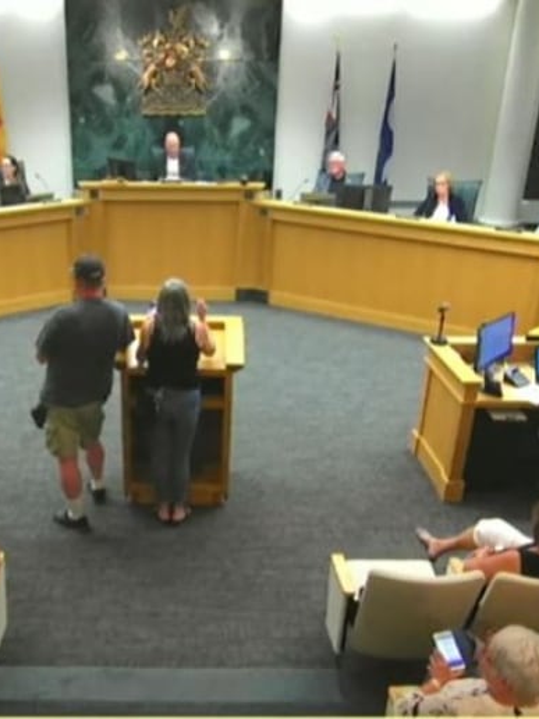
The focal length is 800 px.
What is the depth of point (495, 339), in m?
4.613
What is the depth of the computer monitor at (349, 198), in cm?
730.5
